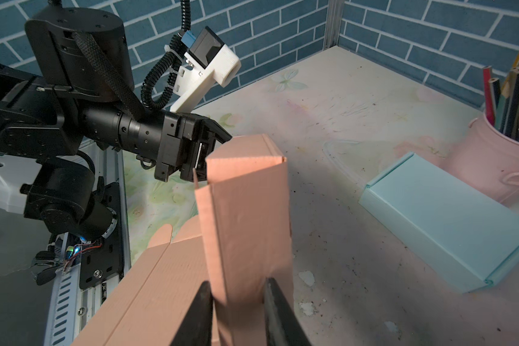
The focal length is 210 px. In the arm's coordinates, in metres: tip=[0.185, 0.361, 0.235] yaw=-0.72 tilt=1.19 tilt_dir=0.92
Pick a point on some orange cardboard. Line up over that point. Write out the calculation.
Orange cardboard: at (247, 162)
Spot straight below the gripper: (233, 290)
Offset right in the picture ≈ 0.014 m
Offset up in the picture ≈ 0.033 m
Picture right, in the arm's axes = (cos(yaw), sin(yaw)) = (cos(-0.72), sin(-0.72)) = (0.752, -0.659)
Picture up, in the arm's axes = (-sin(yaw), cos(yaw)) = (0.659, 0.752)
Move = offset right * picture right + offset up * picture up = 0.014 * (0.752, -0.659) + 0.033 * (0.659, 0.752) = (0.032, 0.016) m
Goal = tip + move = (0.185, 0.361) + (0.032, 0.016) = (0.217, 0.377) m
Length of the move = sqrt(0.032^2 + 0.016^2) = 0.036 m
Already lined up (within 0.02 m)? 0.036 >= 0.02, so no
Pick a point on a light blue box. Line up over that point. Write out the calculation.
Light blue box: at (457, 229)
Spot straight below the gripper: (233, 290)
Offset right in the picture ≈ 0.251 m
Offset up in the picture ≈ 0.091 m
Picture right, in the arm's axes = (cos(yaw), sin(yaw)) = (cos(-0.72), sin(-0.72)) = (0.752, -0.659)
Picture up, in the arm's axes = (-sin(yaw), cos(yaw)) = (0.659, 0.752)
Move = offset right * picture right + offset up * picture up = 0.251 * (0.752, -0.659) + 0.091 * (0.659, 0.752) = (0.249, -0.097) m
Goal = tip + move = (0.185, 0.361) + (0.249, -0.097) = (0.434, 0.264) m
Length of the move = sqrt(0.249^2 + (-0.097)^2) = 0.267 m
Already lined up (within 0.02 m)? 0.267 >= 0.02, so no
